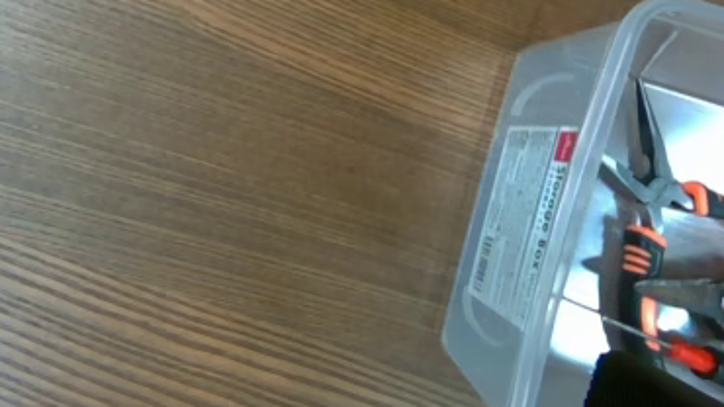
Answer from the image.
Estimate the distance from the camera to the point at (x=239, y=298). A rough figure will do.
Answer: 31 cm.
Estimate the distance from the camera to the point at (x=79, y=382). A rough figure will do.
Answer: 29 cm.
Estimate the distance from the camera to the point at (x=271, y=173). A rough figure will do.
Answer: 30 cm.
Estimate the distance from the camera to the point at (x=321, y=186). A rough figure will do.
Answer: 31 cm.
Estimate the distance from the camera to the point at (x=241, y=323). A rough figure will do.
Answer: 31 cm.
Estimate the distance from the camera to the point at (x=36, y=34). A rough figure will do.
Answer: 26 cm.
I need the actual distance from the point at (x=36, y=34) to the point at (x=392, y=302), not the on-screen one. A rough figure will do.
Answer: 21 cm.
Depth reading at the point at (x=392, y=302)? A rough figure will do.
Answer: 33 cm.
